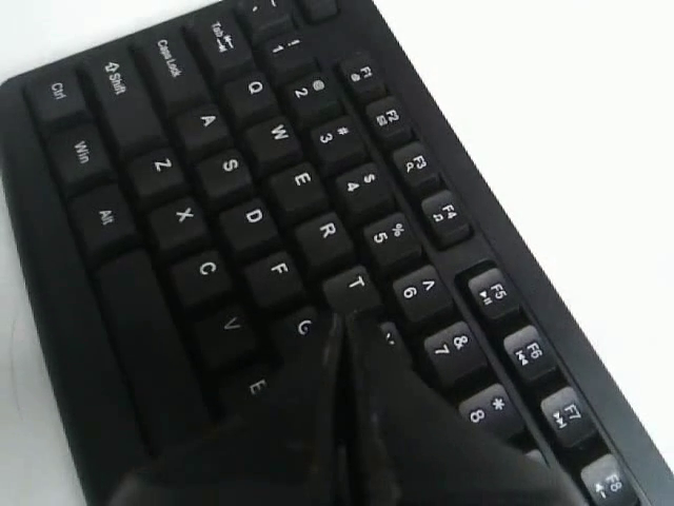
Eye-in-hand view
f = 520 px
Looking at the image, how far left or right of the fingertips is the keyboard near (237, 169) (millimetres)?
Answer:
Left by 32 mm
Should the gripper go up or down in the onboard camera view so it's aimed squarely at the keyboard?
Answer:
Up
Compute the depth of the keyboard in camera coordinates. (Unit: millimetres)
Answer:
166 mm
